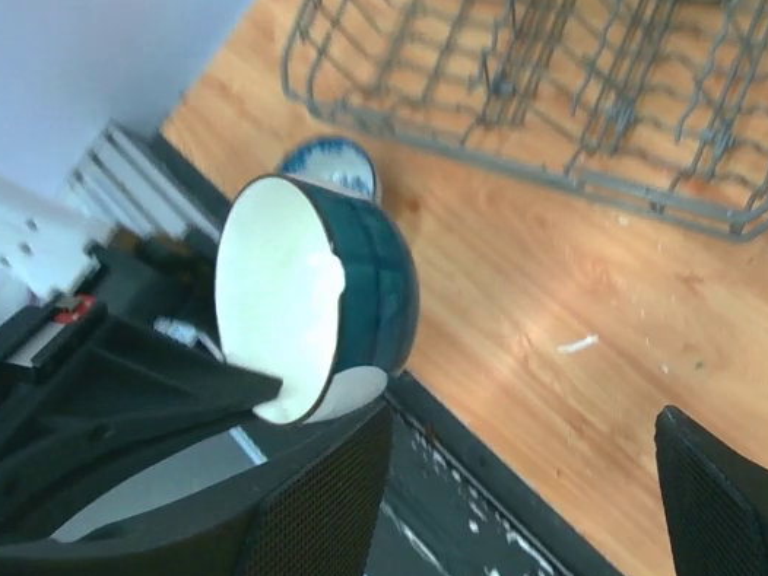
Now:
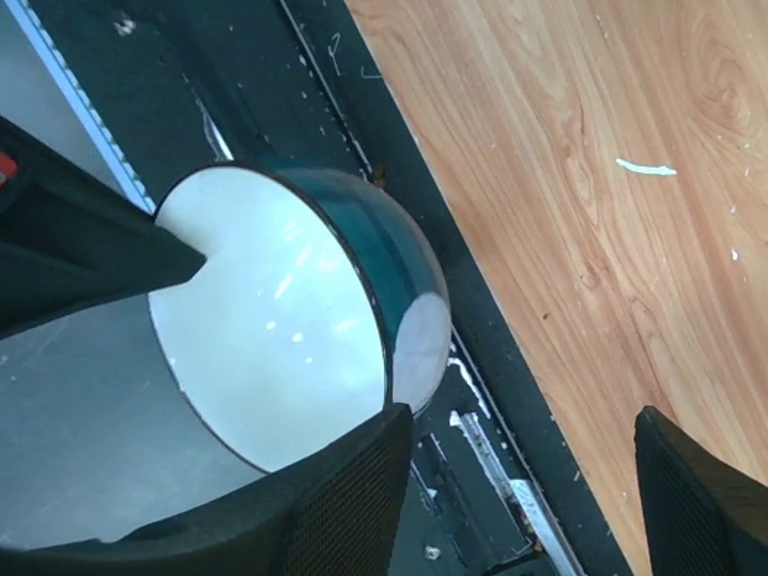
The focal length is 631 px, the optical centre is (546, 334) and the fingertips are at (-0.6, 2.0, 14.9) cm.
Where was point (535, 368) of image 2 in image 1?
[566, 515]
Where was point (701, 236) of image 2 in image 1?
[636, 368]
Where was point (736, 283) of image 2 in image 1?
[678, 387]
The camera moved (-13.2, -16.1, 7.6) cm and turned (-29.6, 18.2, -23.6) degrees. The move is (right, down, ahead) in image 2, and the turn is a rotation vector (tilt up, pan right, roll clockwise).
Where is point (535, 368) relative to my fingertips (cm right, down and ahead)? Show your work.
Same point in image 1: (566, 515)
Lens distortion: small
With the camera's turn undone = (566, 515) rotated by (29.6, -18.2, 23.6) degrees = (354, 137)
Disparity in y = 137 - 368 = -231 px
Pixels from centre = 137 - 334 = -197 px
Depth = (focal length * move down - pixels from centre * move ahead) / disparity = (631 * (-16.1) - (-197) * 7.6) / (-231) = (-10159.1 - (-1497.2)) / (-231) = -8661.9 / (-231) = 37.5 cm
Right of the camera = (x - centre x) * depth / focal length = (535 - 546) * 37.5 / 631 = -0.7 cm
Down from the camera = (y - centre y) * depth / focal length = (368 - 334) * 37.5 / 631 = 2.0 cm
From the fingertips = (right, down, depth) - fingertips = (-0.7, 2.0, 37.5) - (-0.6, 2.0, 14.9) = (-0.1, 0.0, 22.6) cm
Would the fingertips close on that exact spot? no
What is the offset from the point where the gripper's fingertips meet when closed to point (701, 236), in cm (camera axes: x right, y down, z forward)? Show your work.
Same point in image 1: (636, 368)
Lens distortion: small
With the camera's turn undone = (636, 368) rotated by (29.6, -18.2, 23.6) degrees = (484, 20)
Disparity in x = 484 - 701 = -217 px
Pixels from centre = 484 - 546 = -62 px
Depth = (focal length * move right - pixels from centre * move ahead) / disparity = (631 * (-13.2) - (-62) * 7.6) / (-217) = (-8329.2 - (-471.2)) / (-217) = -7858 / (-217) = 36.2 cm
Right of the camera = (x - centre x) * depth / focal length = (701 - 546) * 36.2 / 631 = 8.9 cm
Down from the camera = (y - centre y) * depth / focal length = (236 - 334) * 36.2 / 631 = -5.6 cm
From the fingertips = (right, down, depth) - fingertips = (8.9, -5.6, 36.2) - (-0.6, 2.0, 14.9) = (9.5, -7.6, 21.3) cm
Would the fingertips close on that exact spot? no
